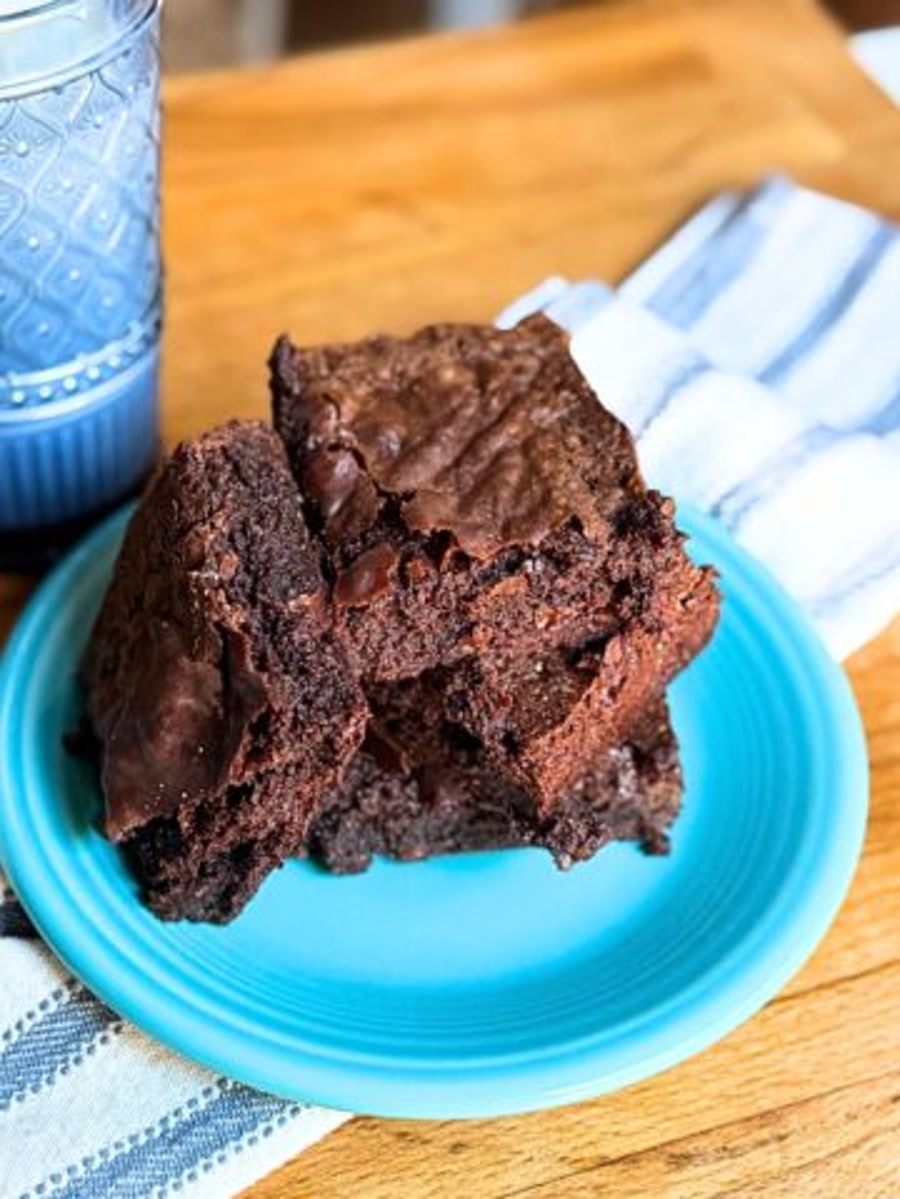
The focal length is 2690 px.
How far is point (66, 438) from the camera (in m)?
0.60
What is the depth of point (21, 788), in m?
0.54
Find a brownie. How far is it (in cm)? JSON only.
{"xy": [218, 678], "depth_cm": 51.0}
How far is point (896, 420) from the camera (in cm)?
66.4
